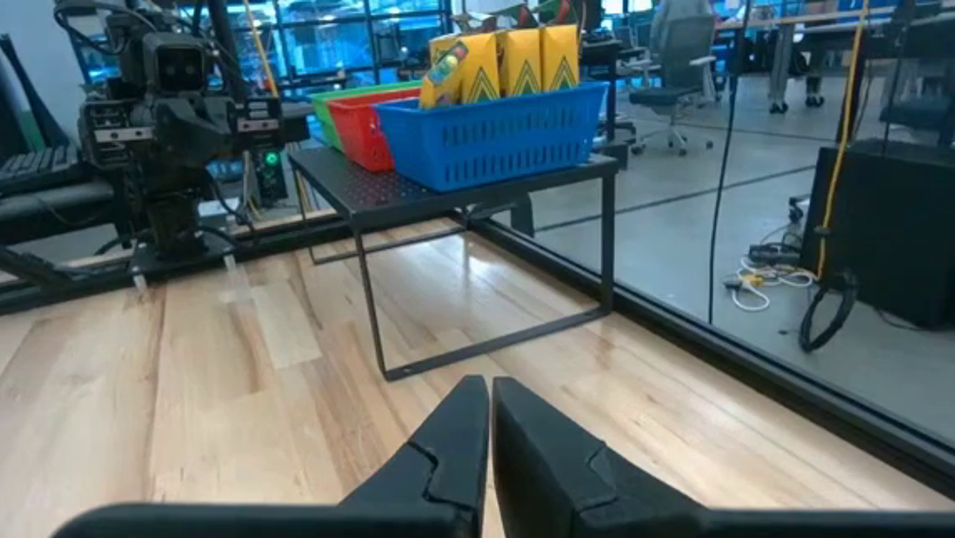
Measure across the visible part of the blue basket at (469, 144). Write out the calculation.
Physical size ≈ 15.1 cm
Opposite edges: (392, 149), (594, 129)
Size in pixels = √((594 − 392)² + (149 − 129)²) = 203 px
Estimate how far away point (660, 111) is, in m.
4.548
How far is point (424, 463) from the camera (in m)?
0.068
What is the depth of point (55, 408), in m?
0.430
